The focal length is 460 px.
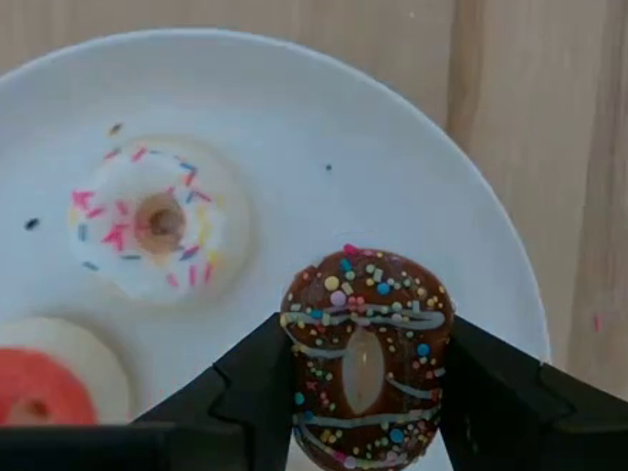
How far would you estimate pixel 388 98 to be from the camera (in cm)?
12.1

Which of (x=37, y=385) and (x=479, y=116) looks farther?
(x=479, y=116)

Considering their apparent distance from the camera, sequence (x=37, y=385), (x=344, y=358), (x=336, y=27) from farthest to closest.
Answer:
(x=336, y=27) → (x=37, y=385) → (x=344, y=358)

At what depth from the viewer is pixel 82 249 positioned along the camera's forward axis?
118 millimetres

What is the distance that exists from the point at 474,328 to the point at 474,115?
7.7cm

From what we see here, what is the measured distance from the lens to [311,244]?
0.461 feet

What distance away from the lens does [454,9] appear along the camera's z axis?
140 millimetres

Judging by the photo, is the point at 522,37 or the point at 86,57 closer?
the point at 86,57

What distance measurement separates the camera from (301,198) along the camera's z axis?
0.14 m

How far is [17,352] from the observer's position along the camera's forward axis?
118mm

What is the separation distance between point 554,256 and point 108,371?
139 mm

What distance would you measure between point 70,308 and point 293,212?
7.3cm

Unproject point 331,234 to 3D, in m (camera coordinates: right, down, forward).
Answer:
(0.005, 0.000, 0.141)

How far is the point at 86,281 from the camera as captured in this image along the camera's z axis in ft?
0.45

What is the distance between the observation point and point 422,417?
0.09 metres

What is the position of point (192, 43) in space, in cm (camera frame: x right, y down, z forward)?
(-3.2, -5.0, 12.1)

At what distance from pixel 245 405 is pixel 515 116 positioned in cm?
12.3
